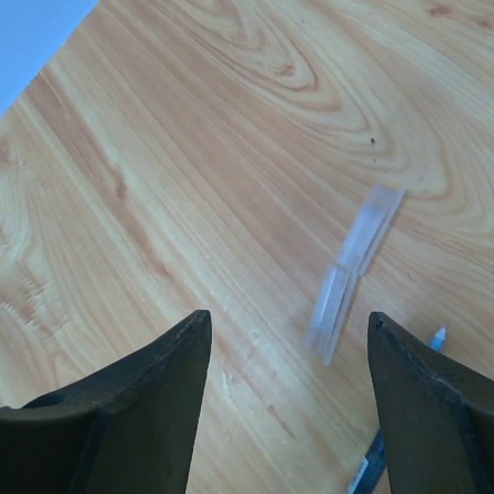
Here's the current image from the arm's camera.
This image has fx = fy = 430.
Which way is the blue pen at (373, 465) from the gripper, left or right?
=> Right.
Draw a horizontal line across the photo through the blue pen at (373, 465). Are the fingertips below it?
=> No.
